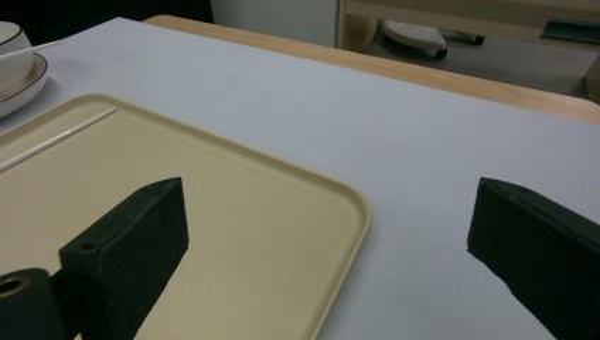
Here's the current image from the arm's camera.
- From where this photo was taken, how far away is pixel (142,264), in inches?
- roughly 2.7 in
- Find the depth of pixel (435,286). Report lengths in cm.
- roughly 20.6 cm
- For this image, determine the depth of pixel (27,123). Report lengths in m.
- roughly 0.333 m
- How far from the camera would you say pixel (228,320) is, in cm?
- roughly 19.2 cm
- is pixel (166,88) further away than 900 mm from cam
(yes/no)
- no
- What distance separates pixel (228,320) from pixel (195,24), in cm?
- roughly 56.5 cm
